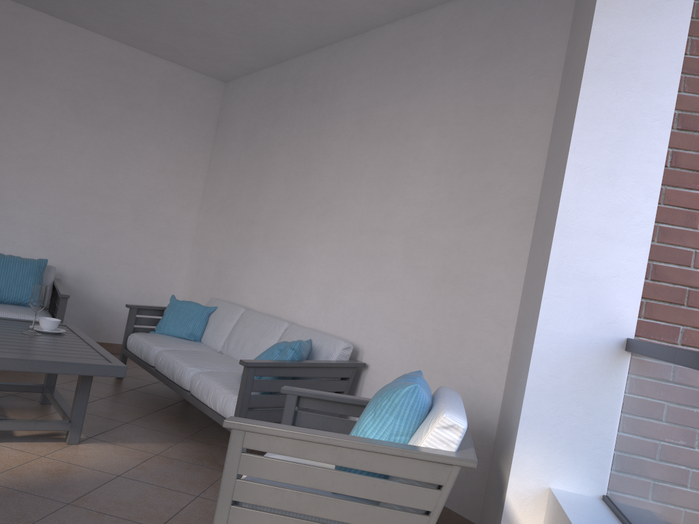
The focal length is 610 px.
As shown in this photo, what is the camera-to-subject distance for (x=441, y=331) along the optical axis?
128 inches

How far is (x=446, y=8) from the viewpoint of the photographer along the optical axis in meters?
3.69

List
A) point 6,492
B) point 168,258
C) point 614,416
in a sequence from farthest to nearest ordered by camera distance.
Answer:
point 168,258, point 6,492, point 614,416

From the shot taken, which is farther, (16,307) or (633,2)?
(16,307)

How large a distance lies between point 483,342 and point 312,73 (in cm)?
284

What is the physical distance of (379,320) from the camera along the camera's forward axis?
12.1 ft

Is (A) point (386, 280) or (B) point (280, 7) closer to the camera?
(A) point (386, 280)

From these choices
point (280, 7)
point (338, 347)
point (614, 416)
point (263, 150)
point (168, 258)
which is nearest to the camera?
point (614, 416)

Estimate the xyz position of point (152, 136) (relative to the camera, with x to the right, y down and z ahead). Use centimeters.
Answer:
(-192, -122, 589)

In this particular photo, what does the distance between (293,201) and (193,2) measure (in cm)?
162

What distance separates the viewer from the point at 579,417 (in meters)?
2.26

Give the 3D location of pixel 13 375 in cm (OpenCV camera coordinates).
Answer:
(-240, 81, 432)

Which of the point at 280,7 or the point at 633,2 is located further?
the point at 280,7

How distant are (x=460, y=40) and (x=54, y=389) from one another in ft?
10.6

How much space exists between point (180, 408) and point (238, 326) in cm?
71

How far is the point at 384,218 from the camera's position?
3.81m

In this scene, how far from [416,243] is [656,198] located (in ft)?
4.86

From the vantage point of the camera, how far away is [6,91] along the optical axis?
514 centimetres

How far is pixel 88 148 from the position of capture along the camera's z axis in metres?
5.56

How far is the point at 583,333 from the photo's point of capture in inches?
89.7

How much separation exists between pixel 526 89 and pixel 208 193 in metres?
3.83

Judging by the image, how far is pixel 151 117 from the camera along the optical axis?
19.2ft

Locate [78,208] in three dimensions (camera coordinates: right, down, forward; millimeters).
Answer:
(-2488, -491, 5550)
